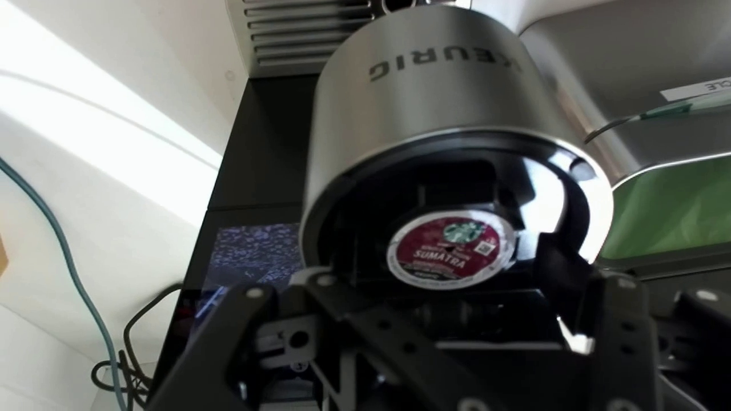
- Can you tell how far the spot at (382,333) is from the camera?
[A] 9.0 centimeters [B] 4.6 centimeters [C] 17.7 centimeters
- [A] 9.0 centimeters
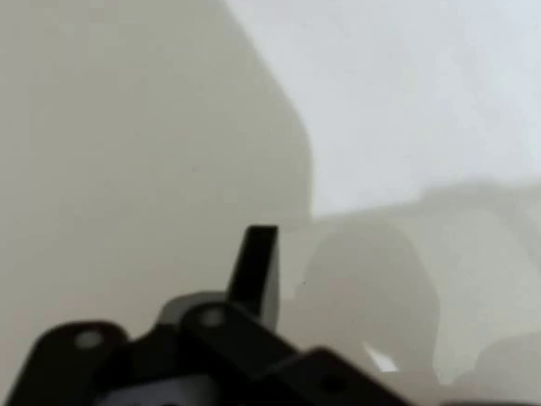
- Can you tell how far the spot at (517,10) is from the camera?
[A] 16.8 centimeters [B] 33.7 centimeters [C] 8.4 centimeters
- [B] 33.7 centimeters
